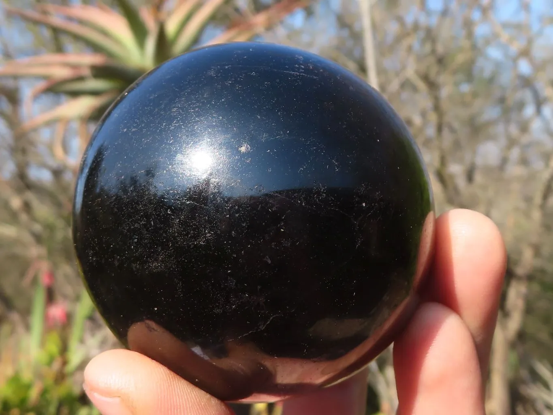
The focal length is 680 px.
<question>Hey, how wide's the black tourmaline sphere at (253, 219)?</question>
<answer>roughly 7.1 cm</answer>
